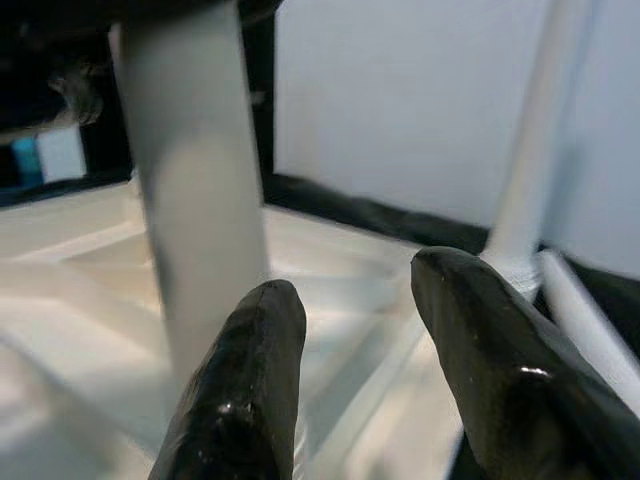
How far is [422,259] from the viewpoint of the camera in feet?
0.30

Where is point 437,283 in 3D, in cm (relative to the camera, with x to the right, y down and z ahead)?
(2.3, 1.0, 8.2)

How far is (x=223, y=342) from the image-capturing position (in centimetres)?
6.8

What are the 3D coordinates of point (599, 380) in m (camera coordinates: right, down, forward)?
(0.041, 0.022, 0.060)

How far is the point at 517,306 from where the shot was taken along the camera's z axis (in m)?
0.07

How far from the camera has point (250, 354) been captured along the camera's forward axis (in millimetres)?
65

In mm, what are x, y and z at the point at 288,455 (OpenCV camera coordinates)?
(-6, 37, 67)

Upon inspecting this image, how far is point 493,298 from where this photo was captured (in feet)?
0.23

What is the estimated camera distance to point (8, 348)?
252 millimetres

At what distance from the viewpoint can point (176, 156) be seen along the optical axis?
114mm

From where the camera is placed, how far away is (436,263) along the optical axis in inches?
3.32

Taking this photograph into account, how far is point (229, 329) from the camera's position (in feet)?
0.23
